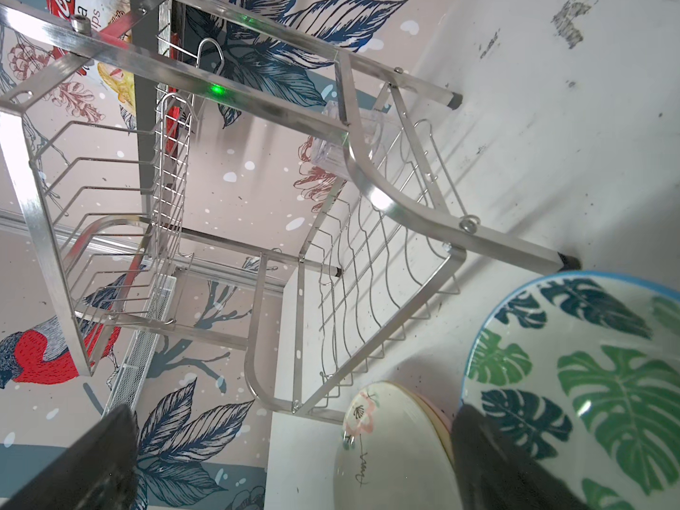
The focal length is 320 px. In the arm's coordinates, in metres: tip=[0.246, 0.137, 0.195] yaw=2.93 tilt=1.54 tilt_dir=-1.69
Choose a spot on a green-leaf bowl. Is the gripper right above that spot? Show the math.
Green-leaf bowl: at (609, 401)
Going straight down, the gripper lands at: (634, 493)
Gap right in the picture ≈ 0.016 m, ignoring height (the point only appears left of the landing spot because of the viewpoint)
Gap up in the picture ≈ 0.024 m
Picture right, in the arm's axes = (cos(yaw), sin(yaw)) = (cos(2.93), sin(2.93)) = (-0.978, 0.210)
Picture up, in the arm's axes = (-sin(yaw), cos(yaw)) = (-0.210, -0.978)
Move = gap right · picture right + gap up · picture up = 0.016 · (-0.978, 0.210) + 0.024 · (-0.210, -0.978) = (-0.021, -0.020) m
Target = tip + move = (0.246, 0.137) + (-0.021, -0.020) = (0.225, 0.117) m
Distance to move = √((-0.021)² + (-0.020)²) = 0.029 m
Lined up (within 0.02 m)? 0.029 ≥ 0.02, so no
